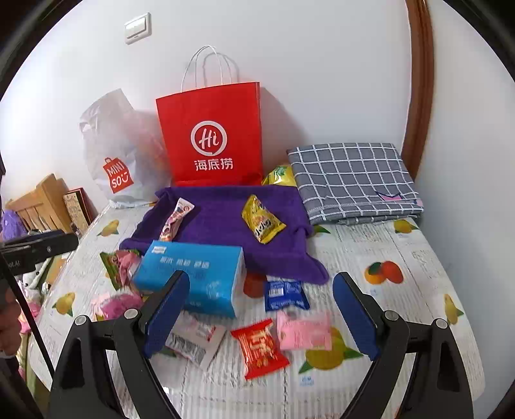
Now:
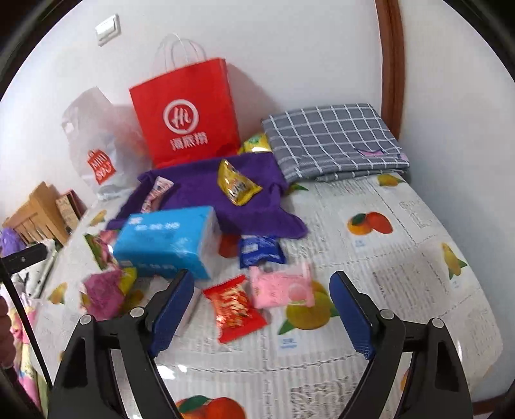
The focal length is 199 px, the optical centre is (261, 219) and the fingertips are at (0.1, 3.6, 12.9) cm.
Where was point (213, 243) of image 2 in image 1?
[240, 284]
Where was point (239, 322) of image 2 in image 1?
[266, 362]
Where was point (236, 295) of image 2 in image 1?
[264, 338]
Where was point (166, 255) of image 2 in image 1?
[195, 293]
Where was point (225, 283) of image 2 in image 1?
[252, 325]
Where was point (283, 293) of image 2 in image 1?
[306, 338]
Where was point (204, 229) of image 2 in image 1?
[235, 273]
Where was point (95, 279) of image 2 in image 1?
[114, 304]
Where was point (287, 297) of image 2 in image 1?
[309, 342]
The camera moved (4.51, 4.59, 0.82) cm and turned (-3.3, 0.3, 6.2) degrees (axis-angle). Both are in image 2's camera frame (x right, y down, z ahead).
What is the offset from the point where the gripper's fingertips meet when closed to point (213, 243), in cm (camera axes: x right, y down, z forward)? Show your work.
Same point in image 1: (240, 284)
Lens distortion: small
With the camera's turn undone = (240, 284) rotated by (3.3, -0.3, -6.2) degrees = (246, 273)
Shift in x = 246 - 213 = 33 px
Pixels from centre = 246 - 261 = -15 px
Depth = (focal length * move right - pixels from centre * move ahead) / shift = (199 * 4.51 - (-15) * 0.82) / 33 = (897.49 - (-12.3)) / 33 = 909.79 / 33 = 27.6 cm
Right of the camera: about -6.8 cm
Down from the camera: about 3.4 cm
From the fingertips = (right, down, depth) - fingertips = (-6.8, 3.4, 27.6) - (0.1, 3.6, 12.9) = (-6.9, -0.2, 14.7) cm
Would closing now pinch that exact spot? no
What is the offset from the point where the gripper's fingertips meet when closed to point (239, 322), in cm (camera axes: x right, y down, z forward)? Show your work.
Same point in image 1: (266, 362)
Lens distortion: too large to triangulate
Estimated depth: about 19.1 cm
Right of the camera: about -2.3 cm
Down from the camera: about 10.9 cm
From the fingertips = (right, down, depth) - fingertips = (-2.3, 10.9, 19.1) - (0.1, 3.6, 12.9) = (-2.4, 7.3, 6.2) cm
Would closing now pinch that exact spot? no
